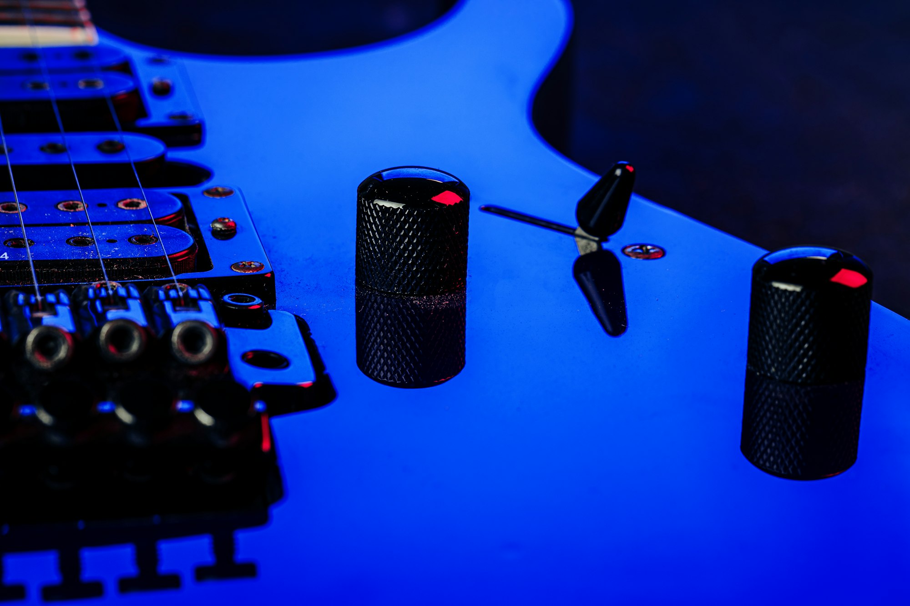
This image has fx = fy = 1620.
the black switch tip seen at x=607, y=202 width estimate: 8 millimeters
est. length of the black switch tip seen at x=607, y=202: 14 millimeters
the black switch tip seen at x=607, y=202 distance from lens: 280 millimeters
